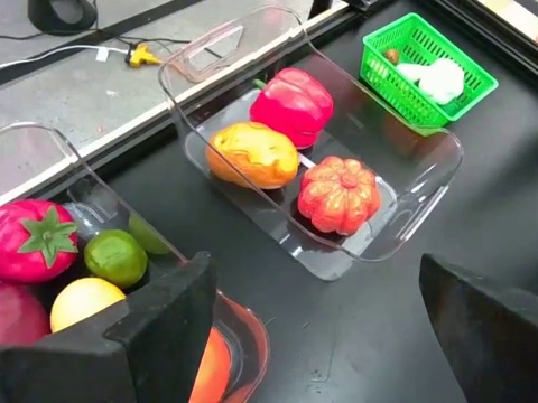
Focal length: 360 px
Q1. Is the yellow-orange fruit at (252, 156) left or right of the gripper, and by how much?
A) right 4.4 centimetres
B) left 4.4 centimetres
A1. B

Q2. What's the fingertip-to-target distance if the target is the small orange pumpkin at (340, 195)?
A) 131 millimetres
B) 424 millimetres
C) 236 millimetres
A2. C

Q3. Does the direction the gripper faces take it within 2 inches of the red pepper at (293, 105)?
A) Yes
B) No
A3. A

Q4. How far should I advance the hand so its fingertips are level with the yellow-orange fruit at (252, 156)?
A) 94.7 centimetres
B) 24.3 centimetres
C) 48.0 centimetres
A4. B

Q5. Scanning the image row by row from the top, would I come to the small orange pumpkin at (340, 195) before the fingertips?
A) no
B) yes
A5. B

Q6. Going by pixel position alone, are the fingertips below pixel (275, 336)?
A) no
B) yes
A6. A

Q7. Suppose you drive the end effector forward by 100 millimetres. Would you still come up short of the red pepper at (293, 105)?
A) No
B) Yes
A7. B

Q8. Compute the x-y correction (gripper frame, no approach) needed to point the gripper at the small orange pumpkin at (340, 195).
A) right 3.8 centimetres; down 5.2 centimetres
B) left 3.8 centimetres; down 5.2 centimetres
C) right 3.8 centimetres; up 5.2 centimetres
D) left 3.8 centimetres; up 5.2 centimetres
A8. A

